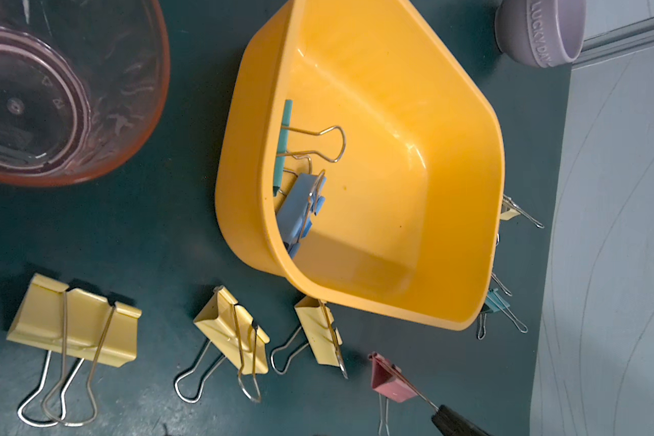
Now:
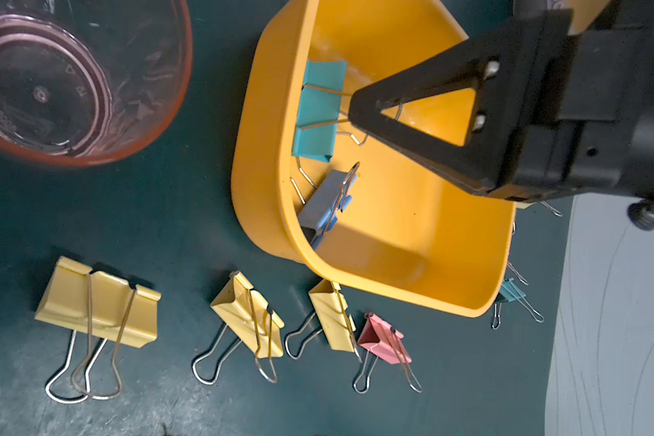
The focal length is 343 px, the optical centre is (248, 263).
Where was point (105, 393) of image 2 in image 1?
[80, 418]
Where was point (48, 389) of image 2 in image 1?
[21, 413]
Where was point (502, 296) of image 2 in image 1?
[487, 307]
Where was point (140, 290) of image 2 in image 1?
[119, 307]
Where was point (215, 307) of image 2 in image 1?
[198, 323]
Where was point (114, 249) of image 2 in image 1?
[93, 265]
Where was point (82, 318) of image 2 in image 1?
[56, 338]
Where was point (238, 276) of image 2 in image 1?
[222, 291]
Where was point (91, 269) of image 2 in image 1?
[67, 286]
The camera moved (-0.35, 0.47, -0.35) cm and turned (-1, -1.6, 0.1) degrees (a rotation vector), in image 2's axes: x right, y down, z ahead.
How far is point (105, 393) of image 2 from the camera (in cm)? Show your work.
Match in image 1: (80, 418)
Lens distortion: small, but non-square pixels can throw off triangulation
Depth ≈ 17.5 cm
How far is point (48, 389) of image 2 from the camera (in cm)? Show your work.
Match in image 1: (21, 413)
Lens distortion: small, but non-square pixels can throw off triangulation
Depth ≈ 16.0 cm
